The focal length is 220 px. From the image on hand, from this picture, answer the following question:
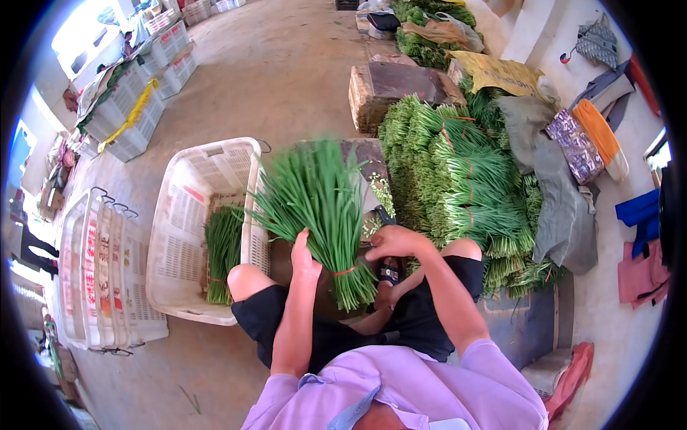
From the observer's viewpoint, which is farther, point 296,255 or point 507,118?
point 507,118

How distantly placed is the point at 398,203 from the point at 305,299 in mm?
700

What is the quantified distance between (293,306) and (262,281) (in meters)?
0.10

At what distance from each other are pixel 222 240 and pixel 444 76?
5.057 feet

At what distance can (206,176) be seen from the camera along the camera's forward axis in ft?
3.05

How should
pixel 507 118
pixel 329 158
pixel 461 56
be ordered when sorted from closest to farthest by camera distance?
pixel 329 158 < pixel 507 118 < pixel 461 56

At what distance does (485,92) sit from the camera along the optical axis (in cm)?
85.8

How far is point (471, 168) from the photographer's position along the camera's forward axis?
0.72 metres

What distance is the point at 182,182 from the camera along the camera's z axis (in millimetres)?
816

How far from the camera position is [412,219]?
2.853 feet

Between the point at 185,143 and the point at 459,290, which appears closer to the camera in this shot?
the point at 459,290

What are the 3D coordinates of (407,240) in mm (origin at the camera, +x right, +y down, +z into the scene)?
(141, 50, 453)

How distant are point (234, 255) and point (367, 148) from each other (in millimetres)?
714

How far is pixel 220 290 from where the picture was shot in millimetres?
802

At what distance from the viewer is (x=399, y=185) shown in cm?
101.1

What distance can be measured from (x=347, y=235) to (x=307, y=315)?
21.0 cm

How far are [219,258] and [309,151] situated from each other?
26.67 inches

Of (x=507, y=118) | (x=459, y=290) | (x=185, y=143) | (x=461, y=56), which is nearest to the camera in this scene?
(x=459, y=290)

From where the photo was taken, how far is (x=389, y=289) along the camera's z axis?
31.11 inches

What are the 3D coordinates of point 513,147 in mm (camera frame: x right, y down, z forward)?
(795, -320, 748)

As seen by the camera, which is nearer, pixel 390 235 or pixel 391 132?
pixel 390 235

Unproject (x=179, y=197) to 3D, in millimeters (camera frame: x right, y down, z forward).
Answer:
(-741, -87, 807)

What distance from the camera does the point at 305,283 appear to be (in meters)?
0.49
